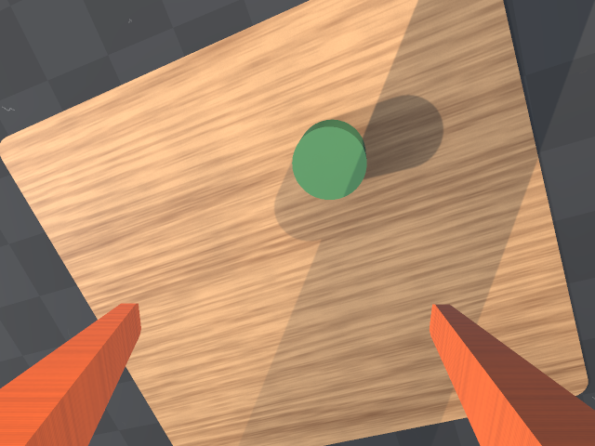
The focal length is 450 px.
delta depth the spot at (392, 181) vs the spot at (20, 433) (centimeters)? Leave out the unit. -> 23.0
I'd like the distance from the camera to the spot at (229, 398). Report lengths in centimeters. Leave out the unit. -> 38.1
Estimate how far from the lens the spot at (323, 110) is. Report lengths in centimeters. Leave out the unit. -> 28.7
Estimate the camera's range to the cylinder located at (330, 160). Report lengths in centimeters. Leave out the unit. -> 26.7
